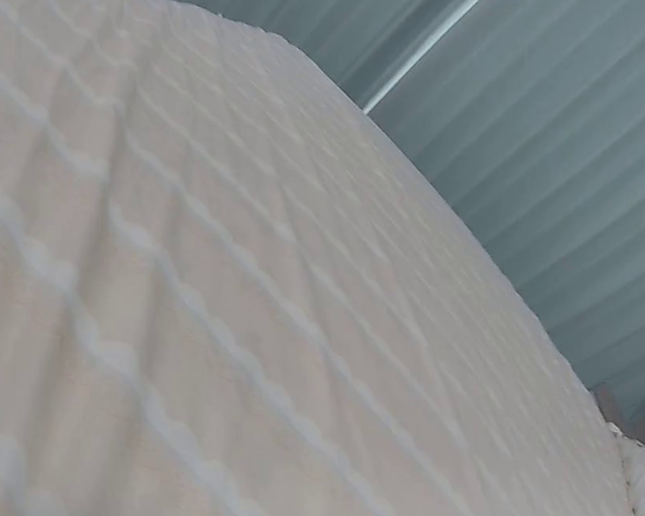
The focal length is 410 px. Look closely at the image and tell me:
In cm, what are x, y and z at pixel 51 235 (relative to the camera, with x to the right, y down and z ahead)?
(-15.1, -1.8, 20.3)

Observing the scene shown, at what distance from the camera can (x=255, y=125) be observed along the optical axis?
528 mm

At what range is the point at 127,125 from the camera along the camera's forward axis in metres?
0.331

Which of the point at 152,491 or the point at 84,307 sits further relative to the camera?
the point at 84,307

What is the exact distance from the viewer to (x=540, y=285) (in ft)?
4.877

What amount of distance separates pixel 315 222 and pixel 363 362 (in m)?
0.173

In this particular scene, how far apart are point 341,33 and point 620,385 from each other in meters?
1.732

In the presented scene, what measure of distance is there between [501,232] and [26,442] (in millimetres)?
1557

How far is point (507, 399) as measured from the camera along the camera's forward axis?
1.874 ft

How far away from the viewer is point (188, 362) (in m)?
0.219

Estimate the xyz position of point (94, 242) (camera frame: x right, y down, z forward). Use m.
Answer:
(-0.133, -0.014, 0.222)

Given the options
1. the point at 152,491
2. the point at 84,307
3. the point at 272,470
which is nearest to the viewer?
the point at 152,491

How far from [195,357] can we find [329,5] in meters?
1.512

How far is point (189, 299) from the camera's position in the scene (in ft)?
0.822

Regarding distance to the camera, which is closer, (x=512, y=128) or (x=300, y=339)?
(x=300, y=339)

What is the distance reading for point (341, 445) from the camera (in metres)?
0.265

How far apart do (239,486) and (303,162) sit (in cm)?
43.6

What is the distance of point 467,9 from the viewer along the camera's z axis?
127.8 cm

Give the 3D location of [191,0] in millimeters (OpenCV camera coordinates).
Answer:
(-475, -1057, 1511)

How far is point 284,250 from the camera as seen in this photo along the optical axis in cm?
37.2

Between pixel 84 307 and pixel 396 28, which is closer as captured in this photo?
pixel 84 307

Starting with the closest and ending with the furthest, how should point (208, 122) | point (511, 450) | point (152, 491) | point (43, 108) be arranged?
point (152, 491), point (43, 108), point (208, 122), point (511, 450)

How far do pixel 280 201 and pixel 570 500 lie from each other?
645 mm
